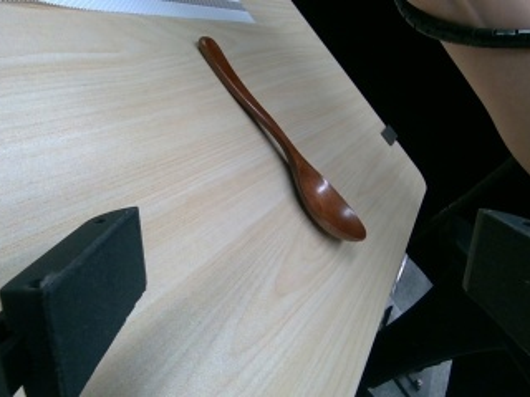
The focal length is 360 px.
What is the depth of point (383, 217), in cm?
32.7
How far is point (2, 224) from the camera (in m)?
0.12
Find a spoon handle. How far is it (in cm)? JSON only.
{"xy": [211, 52], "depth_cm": 25.6}
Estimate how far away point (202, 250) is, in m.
0.17
